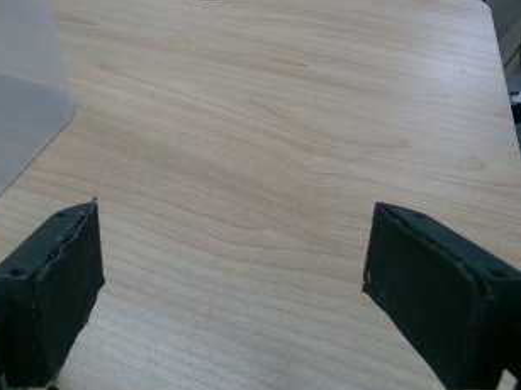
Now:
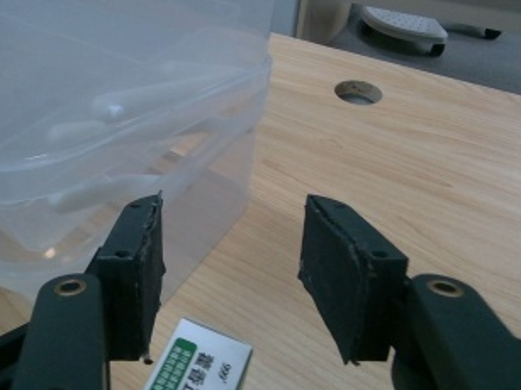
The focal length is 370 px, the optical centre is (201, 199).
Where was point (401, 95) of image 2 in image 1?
out of view
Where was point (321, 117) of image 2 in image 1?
[168, 15]
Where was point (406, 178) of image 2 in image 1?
[260, 64]
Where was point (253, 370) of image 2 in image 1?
hidden
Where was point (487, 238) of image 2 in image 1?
[343, 109]
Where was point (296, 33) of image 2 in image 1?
out of view
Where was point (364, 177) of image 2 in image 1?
[214, 67]
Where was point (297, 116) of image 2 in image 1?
[141, 16]
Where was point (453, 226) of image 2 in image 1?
[309, 103]
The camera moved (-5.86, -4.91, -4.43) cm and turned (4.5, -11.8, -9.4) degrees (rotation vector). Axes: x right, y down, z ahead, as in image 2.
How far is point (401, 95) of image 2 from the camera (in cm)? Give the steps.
Same point in image 1: out of view, so can't triangulate
Estimated depth ≈ 39.4 cm
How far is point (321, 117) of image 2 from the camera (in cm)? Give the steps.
Same point in image 1: (168, 15)
Lens distortion: small
Corrected for the turn = (168, 15) rotated by (-4.5, 11.8, 9.4) degrees = (272, 52)
Shift in y = 52 - 117 = -65 px
Pixels from centre = 52 - 199 = -147 px
Depth = (focal length * move down - pixels from centre * move ahead) / shift = (370 * (-4.91) - (-147) * (-4.43)) / (-65) = (-1816.7 - 651.21) / (-65) = -2467.91 / (-65) = 38.0 cm
